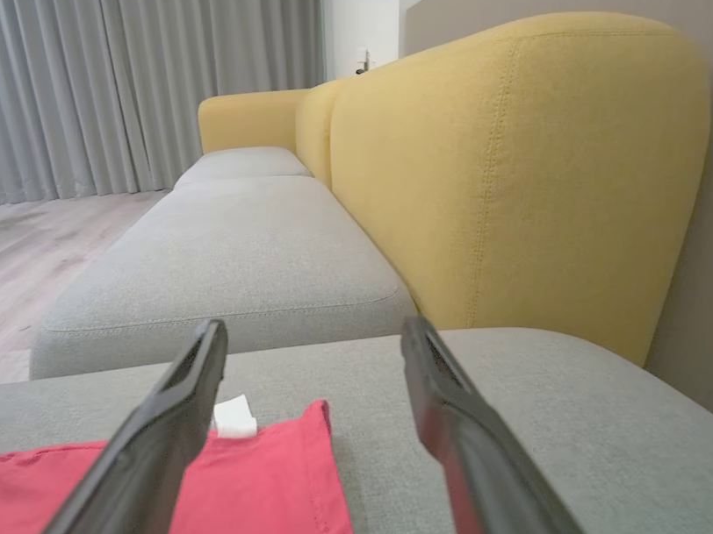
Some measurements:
**The garment at (x=238, y=509) and the surface at (x=123, y=298): which is further from the camera?**
The surface at (x=123, y=298).

**The surface at (x=593, y=129) and the surface at (x=661, y=505): which is further from the camera?**
The surface at (x=593, y=129).

**The surface at (x=18, y=490) and the surface at (x=701, y=97): which is further from the camera?**
The surface at (x=701, y=97).

**How far does the surface at (x=270, y=438) lie from the point of view of this shot? No need to be exact.**
268 millimeters.

**How far is the surface at (x=24, y=455) from me, looking through this camera? No need to be exact.**
243 millimeters.

